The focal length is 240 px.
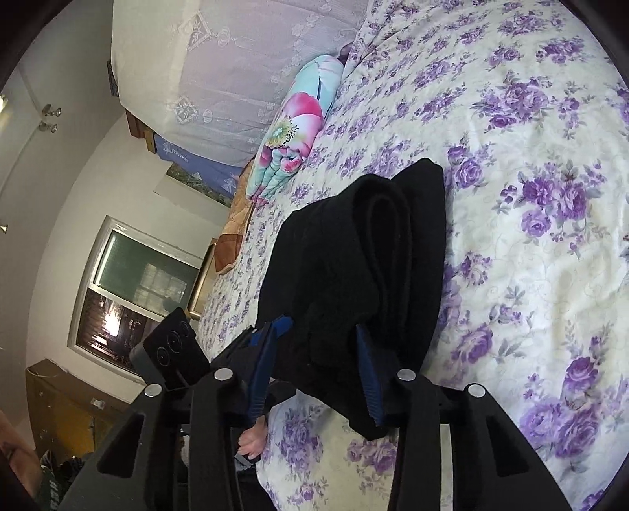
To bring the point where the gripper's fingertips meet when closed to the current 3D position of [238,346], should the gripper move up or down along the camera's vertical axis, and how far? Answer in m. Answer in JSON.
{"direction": "down", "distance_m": 0.056}

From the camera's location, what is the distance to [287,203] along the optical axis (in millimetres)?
493

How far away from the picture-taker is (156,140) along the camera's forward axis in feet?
4.60

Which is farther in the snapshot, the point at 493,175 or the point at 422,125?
the point at 422,125

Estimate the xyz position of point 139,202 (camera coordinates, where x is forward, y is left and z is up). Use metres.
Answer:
(1.581, 1.475, 0.546)

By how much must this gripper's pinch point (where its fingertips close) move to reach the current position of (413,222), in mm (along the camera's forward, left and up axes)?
(13, -61, 65)

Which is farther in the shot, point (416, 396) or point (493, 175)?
point (493, 175)

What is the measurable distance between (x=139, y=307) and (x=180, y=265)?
1.738ft

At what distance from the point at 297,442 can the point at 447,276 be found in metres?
0.18

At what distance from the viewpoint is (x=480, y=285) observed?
0.338 ft

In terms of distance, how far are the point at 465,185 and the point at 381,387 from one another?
0.14 metres

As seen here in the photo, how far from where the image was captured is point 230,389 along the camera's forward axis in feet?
0.23

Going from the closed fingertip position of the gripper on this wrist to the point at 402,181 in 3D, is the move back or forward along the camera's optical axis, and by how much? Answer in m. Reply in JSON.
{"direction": "forward", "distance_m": 0.028}

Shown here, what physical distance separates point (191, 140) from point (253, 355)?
1410 mm

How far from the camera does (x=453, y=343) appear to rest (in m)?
0.10

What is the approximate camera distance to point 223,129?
39.48 inches

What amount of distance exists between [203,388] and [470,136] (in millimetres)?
221

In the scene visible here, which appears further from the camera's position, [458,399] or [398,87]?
[398,87]

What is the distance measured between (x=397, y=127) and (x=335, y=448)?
0.32m

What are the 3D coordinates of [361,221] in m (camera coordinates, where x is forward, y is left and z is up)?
(0.135, -0.026, 0.027)

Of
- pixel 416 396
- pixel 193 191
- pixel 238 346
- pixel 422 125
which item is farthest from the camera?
pixel 193 191

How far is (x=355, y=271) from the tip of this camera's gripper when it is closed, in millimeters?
40

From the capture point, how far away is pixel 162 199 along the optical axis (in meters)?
1.68

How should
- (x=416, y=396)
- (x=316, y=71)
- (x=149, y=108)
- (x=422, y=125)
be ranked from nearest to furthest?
(x=416, y=396)
(x=422, y=125)
(x=316, y=71)
(x=149, y=108)

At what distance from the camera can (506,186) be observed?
102mm

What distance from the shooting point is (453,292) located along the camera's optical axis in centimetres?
11.8

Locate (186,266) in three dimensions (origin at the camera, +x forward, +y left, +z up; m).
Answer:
(1.846, 1.099, 0.008)
